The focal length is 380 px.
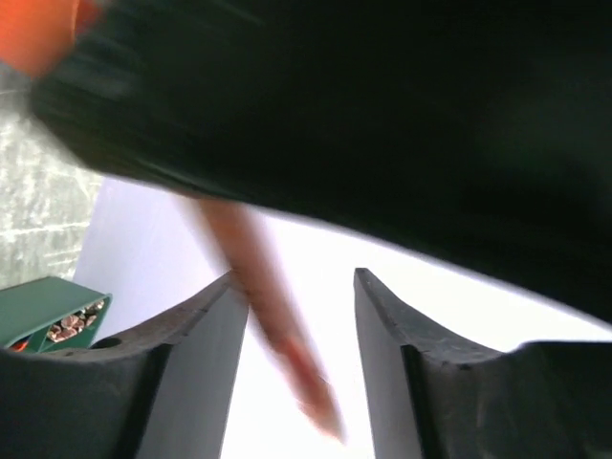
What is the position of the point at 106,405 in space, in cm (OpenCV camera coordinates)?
(-3.0, 2.6, 5.4)

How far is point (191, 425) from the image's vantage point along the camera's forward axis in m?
0.083

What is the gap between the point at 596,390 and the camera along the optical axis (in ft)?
0.100

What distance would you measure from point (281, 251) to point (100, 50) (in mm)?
544

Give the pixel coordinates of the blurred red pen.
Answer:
(263,306)

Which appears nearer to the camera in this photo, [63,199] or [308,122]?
[308,122]

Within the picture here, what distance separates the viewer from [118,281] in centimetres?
60.4

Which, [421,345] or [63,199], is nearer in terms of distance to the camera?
[421,345]

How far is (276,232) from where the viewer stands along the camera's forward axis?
0.570 metres

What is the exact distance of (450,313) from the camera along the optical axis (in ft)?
1.943

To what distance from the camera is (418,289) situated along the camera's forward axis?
1.910 feet

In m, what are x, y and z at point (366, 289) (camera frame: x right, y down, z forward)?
(0.017, 0.019, 0.118)

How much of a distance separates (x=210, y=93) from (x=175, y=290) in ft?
2.024

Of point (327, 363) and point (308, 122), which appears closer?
point (308, 122)

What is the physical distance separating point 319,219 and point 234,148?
1.3 centimetres

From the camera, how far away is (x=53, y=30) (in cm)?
22.7

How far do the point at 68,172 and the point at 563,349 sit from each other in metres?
0.540

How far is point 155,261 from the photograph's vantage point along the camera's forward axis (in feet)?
1.941
